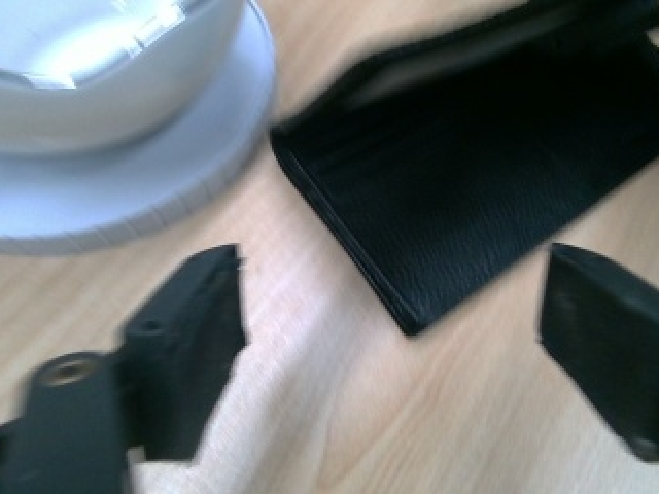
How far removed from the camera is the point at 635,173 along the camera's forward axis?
0.192 meters

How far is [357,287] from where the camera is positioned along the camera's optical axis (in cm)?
16.8

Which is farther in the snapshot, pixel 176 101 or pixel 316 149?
pixel 316 149

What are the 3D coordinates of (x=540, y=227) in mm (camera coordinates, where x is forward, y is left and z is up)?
(174, -84, 8)

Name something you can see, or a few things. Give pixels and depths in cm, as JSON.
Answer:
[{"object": "wallet", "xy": [482, 175], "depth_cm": 18.2}]

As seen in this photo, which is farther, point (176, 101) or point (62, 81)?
point (176, 101)

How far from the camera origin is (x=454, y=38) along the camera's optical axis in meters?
0.140

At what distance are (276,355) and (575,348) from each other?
0.324 feet

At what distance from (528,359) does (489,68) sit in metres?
0.132

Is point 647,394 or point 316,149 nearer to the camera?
point 647,394

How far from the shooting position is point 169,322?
7.0cm

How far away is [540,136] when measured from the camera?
0.193m

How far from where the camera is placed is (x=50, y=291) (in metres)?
0.165

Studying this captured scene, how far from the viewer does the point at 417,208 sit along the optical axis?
0.574 ft

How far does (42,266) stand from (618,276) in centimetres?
18.3

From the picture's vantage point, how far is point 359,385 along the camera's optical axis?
0.153 m

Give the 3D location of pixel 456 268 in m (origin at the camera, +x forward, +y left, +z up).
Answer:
(0.165, -0.047, -0.008)

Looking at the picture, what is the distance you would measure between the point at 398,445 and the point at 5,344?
0.453ft
